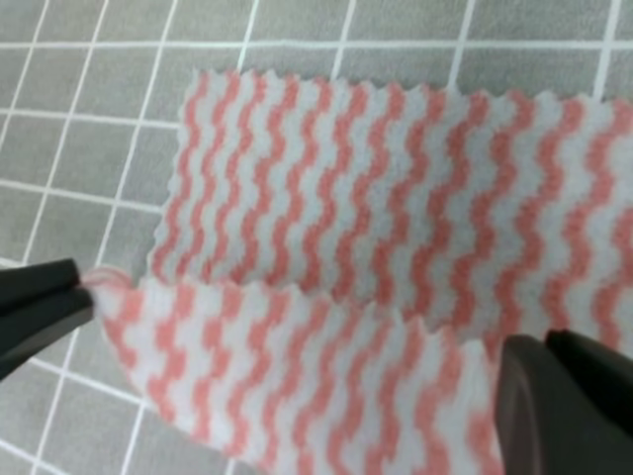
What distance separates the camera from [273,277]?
0.749ft

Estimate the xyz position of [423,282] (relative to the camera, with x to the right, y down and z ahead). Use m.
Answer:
(0.039, 0.009, 0.201)

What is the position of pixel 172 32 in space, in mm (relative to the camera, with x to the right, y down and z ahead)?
(-63, -105, 285)

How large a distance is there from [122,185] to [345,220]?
0.117 metres

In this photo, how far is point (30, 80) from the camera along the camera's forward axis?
0.328m

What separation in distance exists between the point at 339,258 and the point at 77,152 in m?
0.156

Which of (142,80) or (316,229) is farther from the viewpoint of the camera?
(142,80)

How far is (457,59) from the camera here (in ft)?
0.704

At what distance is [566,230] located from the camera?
0.185 meters

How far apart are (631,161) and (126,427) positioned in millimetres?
206

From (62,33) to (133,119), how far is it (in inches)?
3.26

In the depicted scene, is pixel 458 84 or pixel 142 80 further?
pixel 142 80

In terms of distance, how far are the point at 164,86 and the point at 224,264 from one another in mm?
97

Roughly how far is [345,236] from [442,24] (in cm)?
8.5

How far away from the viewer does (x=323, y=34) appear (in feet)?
0.801

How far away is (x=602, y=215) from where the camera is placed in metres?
0.181

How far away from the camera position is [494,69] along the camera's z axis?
208mm

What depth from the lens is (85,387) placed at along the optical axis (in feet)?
0.854

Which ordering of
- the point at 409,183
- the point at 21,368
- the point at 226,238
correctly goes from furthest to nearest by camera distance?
the point at 21,368 > the point at 226,238 > the point at 409,183

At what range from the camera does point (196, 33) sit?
0.278 m

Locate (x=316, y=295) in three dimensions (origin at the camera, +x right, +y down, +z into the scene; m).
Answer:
(0.004, 0.015, 0.217)

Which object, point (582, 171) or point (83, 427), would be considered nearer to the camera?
point (582, 171)

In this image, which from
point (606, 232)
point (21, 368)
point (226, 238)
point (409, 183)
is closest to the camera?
point (606, 232)
